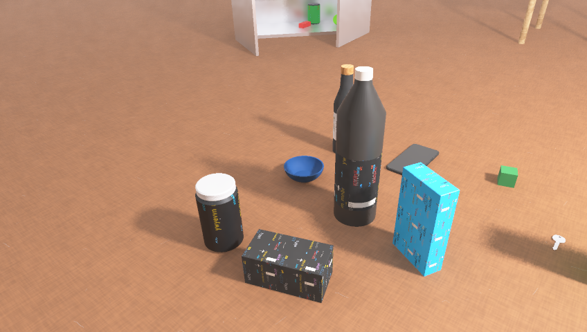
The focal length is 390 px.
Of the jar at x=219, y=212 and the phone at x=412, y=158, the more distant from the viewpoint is the phone.
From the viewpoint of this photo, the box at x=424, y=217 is sixty-three centimetres away.
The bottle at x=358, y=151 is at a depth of seventy centimetres.
